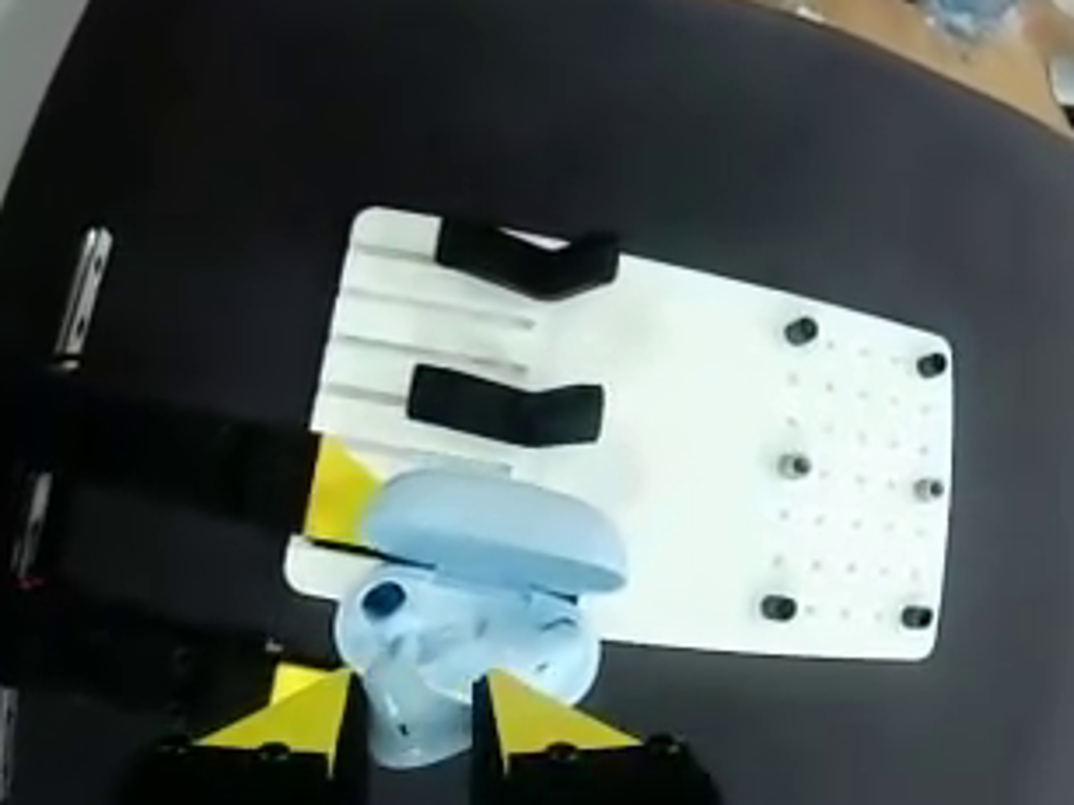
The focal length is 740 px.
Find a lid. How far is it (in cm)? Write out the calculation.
Position in the image: (505, 533)
Endpoints: (367, 505), (625, 557)
Size in the image = √((625 - 367)² + (557 - 505)²) = 263 px
True size ≈ 4.6 cm
Depth = focal length × true size / size in the image = 740 × 4.6 / 263 = 12.9 cm
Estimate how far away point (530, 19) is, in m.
0.33
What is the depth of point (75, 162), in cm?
30.3
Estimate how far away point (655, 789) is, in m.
0.09
